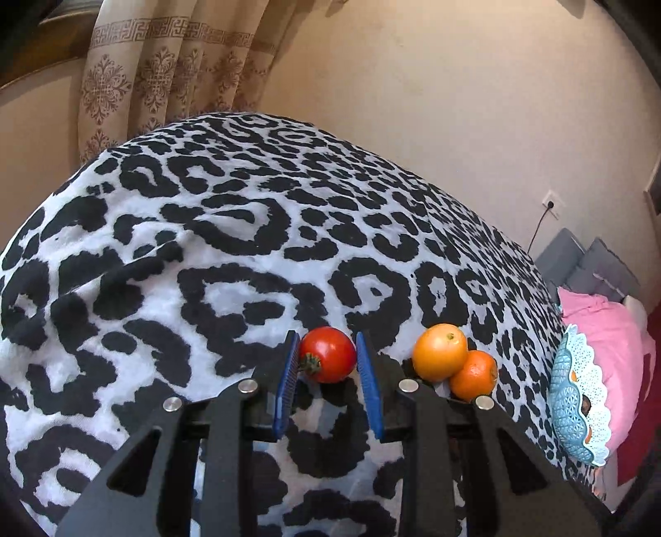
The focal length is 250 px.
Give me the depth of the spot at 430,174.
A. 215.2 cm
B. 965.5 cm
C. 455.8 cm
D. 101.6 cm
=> D
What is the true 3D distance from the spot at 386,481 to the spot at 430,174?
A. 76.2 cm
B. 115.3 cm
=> B
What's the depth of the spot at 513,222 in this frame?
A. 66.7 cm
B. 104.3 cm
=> B
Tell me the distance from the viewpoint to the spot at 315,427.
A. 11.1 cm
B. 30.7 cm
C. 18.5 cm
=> A
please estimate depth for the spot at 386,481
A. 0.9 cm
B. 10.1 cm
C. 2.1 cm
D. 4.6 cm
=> B
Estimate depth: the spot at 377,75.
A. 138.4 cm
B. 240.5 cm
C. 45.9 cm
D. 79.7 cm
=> D
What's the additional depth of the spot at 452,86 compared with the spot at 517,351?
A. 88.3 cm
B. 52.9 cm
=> B
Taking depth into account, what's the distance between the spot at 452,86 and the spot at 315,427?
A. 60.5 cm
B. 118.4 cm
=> B
